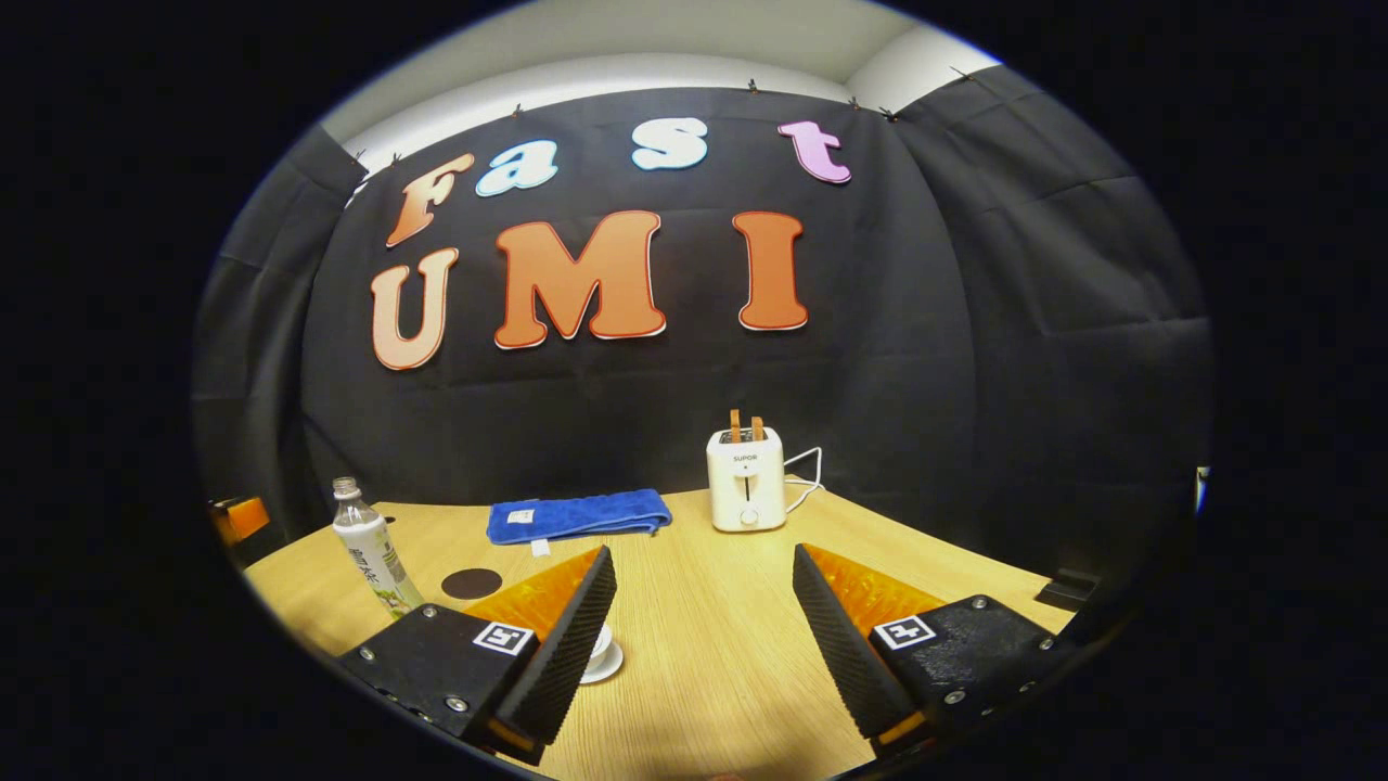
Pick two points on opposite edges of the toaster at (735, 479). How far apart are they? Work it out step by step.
True span ≈ 12.1 cm
Edge pixels: (709, 481), (783, 478)
Span in pixels = √((783 − 709)² + (481 − 478)²) = 74 px
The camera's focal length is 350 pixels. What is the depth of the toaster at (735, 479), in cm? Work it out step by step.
Distance from the camera = focal length × true span ÷ span in pixels = 350 × 12.1 ÷ 74 = 57.2 cm
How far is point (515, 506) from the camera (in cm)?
63.5
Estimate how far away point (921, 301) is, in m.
0.736
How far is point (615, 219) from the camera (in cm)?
69.1
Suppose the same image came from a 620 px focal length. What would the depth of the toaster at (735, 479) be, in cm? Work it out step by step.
Distance from the camera = focal length × true span ÷ span in pixels = 620 × 12.1 ÷ 74 = 101.4 cm
